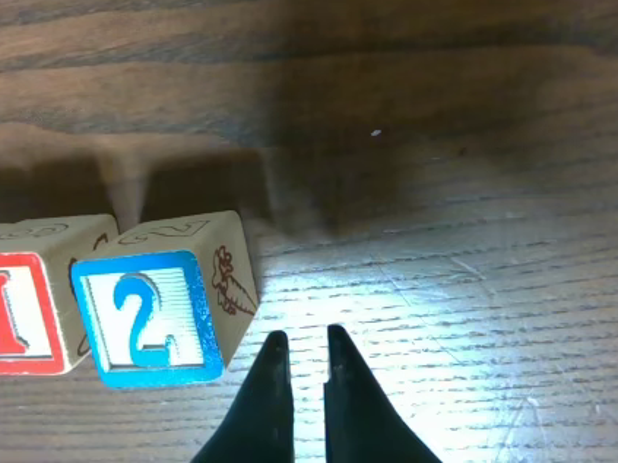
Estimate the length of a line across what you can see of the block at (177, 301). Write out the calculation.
Real size: about 4.1 cm
Endpoints: (85, 322), (254, 285)
Size in the image = sqrt((254 - 85)^2 + (322 - 285)^2) = 173 px
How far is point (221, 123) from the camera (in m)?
0.118
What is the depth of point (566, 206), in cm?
10.8
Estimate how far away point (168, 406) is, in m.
0.140
